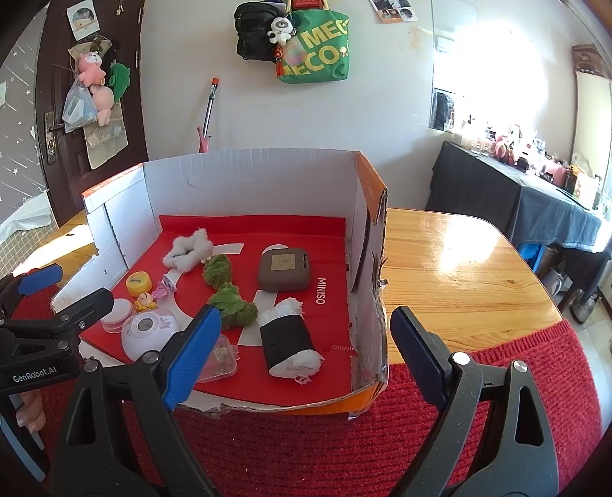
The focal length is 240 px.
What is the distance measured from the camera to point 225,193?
260 mm

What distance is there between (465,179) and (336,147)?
0.586 m

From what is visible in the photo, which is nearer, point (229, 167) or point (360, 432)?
point (360, 432)

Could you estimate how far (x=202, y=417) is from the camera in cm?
11.5

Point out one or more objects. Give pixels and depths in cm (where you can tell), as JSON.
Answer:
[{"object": "black-and-white roll", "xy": [289, 342], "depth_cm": 14.0}, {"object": "white dome", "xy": [147, 333], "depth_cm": 13.6}, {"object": "torn white cardboard box", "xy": [249, 172], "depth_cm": 24.6}, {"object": "red knitted mat", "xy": [344, 451]}, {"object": "wooden table", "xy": [459, 275], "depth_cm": 23.0}, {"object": "brown case", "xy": [284, 270], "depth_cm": 21.2}]

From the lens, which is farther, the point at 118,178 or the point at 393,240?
the point at 393,240

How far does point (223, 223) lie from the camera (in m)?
0.278

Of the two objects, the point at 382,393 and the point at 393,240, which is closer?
the point at 382,393

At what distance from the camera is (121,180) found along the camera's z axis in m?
0.202

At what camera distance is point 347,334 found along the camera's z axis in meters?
0.167

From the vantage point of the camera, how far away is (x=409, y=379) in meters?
0.139

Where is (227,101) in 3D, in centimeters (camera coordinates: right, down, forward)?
(-35.0, -67.8, 88.7)

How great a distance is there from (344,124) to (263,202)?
0.859 metres

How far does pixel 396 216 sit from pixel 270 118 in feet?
2.770

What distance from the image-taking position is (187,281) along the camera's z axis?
21.9cm

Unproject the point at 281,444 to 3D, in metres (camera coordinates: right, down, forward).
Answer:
(-0.013, 0.118, 0.106)

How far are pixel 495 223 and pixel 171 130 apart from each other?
1466 mm

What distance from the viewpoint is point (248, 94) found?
2.841 ft
